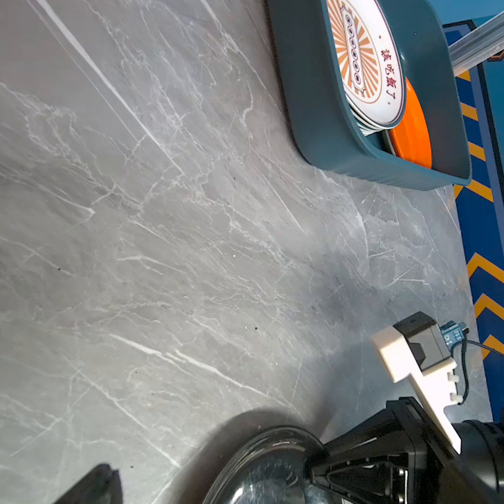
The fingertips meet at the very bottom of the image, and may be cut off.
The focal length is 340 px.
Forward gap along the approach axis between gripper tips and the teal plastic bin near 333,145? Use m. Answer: About 0.255 m.
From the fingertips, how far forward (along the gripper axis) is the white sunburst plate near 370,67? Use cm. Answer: About 38.7 cm.
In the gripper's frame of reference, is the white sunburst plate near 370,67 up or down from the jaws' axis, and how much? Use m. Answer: Up by 0.130 m.
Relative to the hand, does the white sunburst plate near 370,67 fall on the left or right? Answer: Right.
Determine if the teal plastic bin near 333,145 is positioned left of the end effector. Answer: No.
